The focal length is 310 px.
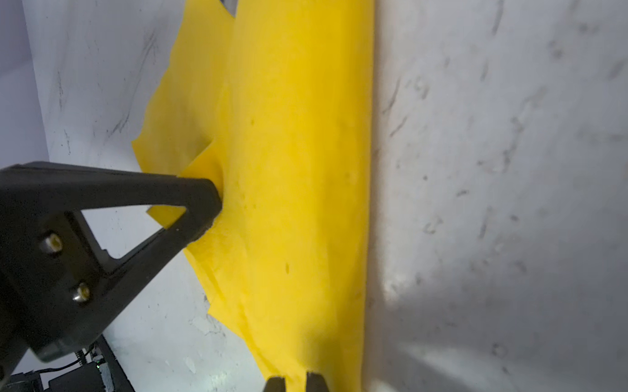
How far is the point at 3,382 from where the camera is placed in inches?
3.62

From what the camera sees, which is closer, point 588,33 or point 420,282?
point 588,33

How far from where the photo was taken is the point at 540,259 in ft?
0.22

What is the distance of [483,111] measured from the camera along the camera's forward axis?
0.07 m

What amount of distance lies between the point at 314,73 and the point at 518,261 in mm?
63

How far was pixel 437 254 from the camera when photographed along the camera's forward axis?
3.19 inches

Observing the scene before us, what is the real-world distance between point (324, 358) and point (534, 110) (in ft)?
0.28

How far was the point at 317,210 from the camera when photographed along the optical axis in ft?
0.29

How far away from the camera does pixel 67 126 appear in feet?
1.15

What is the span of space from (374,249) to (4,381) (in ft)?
0.43

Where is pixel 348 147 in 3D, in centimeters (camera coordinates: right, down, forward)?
(0.9, -1.2, 8.4)

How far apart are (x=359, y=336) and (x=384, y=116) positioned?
6.2 cm

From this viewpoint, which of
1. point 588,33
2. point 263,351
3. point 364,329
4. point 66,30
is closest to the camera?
point 588,33

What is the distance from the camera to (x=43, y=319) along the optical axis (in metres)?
0.10

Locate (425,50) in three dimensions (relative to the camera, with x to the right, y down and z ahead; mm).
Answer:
(26, -31, 76)

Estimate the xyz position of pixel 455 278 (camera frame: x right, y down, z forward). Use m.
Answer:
(0.035, 0.020, 0.079)

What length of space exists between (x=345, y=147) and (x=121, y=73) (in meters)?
0.20

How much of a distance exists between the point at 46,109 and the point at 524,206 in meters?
0.58

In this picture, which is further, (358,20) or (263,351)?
(263,351)

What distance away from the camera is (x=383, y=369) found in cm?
9.7

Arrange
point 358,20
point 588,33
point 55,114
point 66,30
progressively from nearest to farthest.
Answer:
point 588,33, point 358,20, point 66,30, point 55,114

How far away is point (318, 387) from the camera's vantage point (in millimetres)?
83
